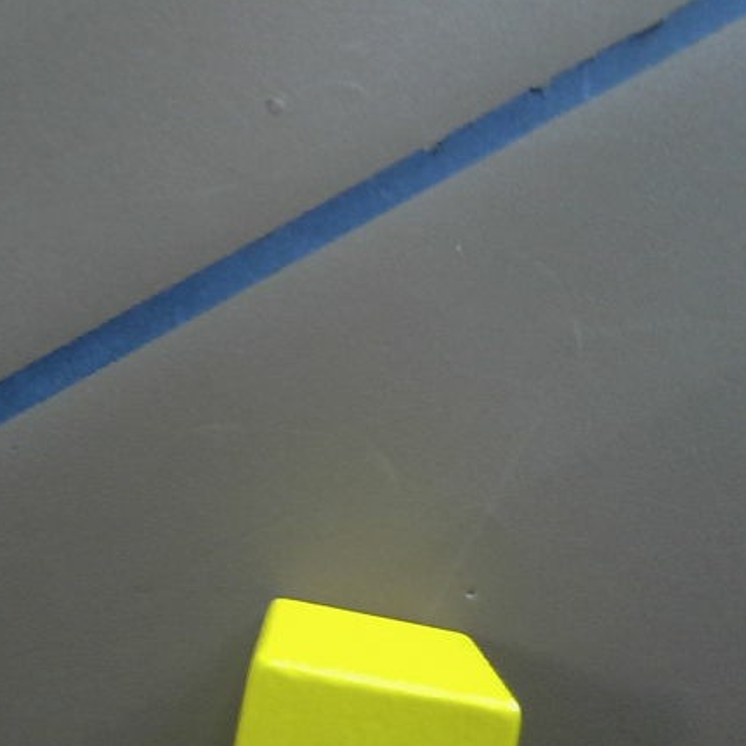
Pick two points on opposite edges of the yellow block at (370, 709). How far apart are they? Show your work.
Real span ≈ 5.0 cm
Endpoints: (247, 687), (518, 736)
Apparent span = √((518 - 247)² + (736 - 687)²) = 275 px
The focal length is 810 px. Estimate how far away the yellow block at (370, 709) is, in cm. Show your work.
Depth = focal length × real span / apparent span = 810 × 5.0 / 275 = 14.7 cm
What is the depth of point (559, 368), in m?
0.197
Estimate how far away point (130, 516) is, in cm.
19.6
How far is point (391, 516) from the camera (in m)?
0.195
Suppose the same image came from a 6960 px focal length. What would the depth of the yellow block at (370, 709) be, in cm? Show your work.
Depth = focal length × real span / apparent span = 6960 × 5.0 / 275 = 126.5 cm
